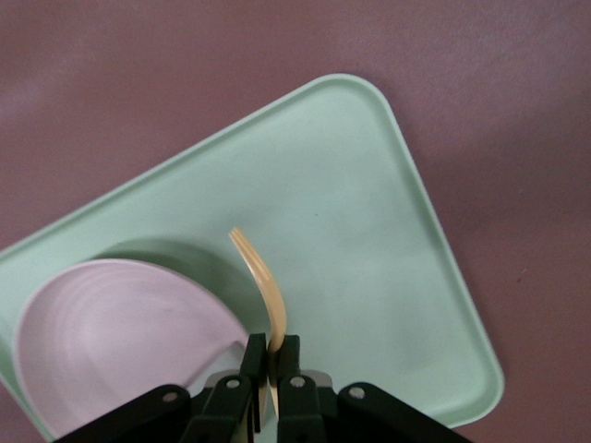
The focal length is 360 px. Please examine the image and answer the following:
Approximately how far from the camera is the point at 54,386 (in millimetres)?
289

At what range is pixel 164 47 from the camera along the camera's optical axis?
0.745 ft

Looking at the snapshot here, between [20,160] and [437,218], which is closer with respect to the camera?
[437,218]

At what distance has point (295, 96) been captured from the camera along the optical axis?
219 millimetres

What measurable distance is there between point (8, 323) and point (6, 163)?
0.14 m

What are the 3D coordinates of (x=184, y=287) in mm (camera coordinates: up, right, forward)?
(-47, -83, 259)

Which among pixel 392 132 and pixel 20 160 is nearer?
pixel 392 132

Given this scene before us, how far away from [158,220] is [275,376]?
160 mm

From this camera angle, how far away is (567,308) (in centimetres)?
24.2

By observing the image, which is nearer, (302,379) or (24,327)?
(302,379)

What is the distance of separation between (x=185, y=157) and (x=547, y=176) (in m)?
0.23

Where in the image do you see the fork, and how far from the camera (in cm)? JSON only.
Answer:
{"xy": [261, 281], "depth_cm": 16.1}

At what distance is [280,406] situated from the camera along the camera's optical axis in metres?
0.10

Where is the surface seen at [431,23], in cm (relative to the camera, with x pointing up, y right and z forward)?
(11.6, 7.8, 20.7)

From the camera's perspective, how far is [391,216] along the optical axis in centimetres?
23.7

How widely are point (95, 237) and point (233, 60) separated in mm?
165

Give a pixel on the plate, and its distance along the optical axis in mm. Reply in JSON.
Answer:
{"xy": [111, 337], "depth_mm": 285}

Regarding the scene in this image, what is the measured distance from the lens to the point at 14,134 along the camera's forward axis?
0.26 m

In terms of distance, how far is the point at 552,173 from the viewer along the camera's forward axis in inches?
8.66
